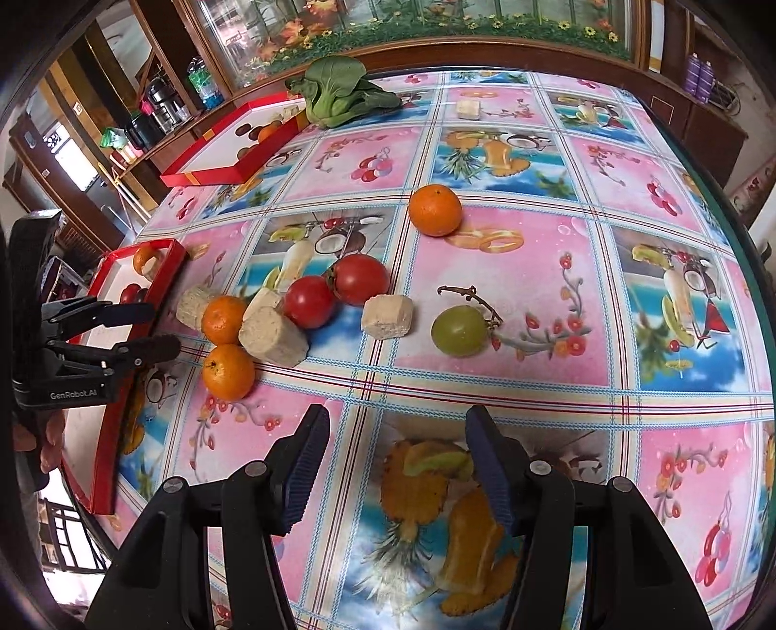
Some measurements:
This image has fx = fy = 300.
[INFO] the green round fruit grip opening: 0.03 m
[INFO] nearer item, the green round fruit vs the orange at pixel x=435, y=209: The green round fruit
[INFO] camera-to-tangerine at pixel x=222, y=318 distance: 0.17 m
